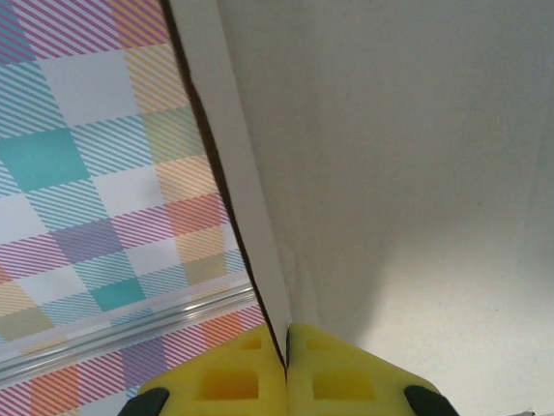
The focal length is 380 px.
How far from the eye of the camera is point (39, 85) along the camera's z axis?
16.73 inches

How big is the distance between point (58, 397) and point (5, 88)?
0.624 meters

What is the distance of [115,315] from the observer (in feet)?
2.619

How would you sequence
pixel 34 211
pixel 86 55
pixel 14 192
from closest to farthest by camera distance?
pixel 86 55
pixel 14 192
pixel 34 211

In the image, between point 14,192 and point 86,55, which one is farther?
point 14,192

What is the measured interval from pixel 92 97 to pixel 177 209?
9.35 inches

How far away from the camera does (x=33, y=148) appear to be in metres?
0.475

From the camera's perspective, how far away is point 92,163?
1.706ft

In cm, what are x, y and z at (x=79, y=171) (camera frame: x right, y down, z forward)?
(-27.2, -5.0, 52.3)

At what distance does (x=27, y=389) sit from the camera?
763 mm

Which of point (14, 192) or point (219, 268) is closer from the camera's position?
point (14, 192)

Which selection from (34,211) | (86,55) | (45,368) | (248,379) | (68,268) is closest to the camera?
(248,379)

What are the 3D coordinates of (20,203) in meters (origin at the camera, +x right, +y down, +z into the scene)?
(-0.355, -0.006, 0.525)

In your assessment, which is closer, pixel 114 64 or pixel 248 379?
pixel 248 379

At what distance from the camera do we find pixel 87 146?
0.500m

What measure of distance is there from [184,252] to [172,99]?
32.9 cm

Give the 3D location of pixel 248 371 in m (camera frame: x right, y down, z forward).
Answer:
(-0.005, 0.031, 0.072)

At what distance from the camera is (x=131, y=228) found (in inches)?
25.08

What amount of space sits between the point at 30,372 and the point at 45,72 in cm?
65.4

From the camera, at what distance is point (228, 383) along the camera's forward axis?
7.3 cm

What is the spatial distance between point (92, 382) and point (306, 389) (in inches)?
34.12

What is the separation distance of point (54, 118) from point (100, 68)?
0.088 metres

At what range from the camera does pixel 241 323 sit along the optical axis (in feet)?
2.849
